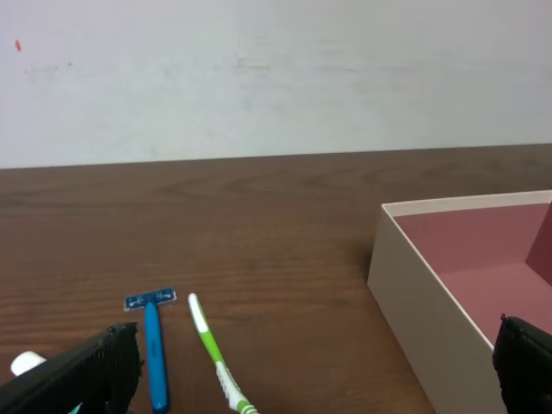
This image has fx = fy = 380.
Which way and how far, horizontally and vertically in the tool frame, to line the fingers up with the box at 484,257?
Right: 18.2 centimeters; down: 14.4 centimeters.
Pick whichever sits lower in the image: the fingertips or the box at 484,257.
The fingertips.
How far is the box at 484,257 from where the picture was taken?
~38.7 centimeters.
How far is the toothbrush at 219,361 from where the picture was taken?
~27.4 centimeters.
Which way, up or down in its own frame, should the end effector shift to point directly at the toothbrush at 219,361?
Down.
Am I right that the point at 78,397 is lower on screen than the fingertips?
Yes.
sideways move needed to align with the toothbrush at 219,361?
Left: 6.6 centimeters.
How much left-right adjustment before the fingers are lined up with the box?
Right: 18.2 centimeters.
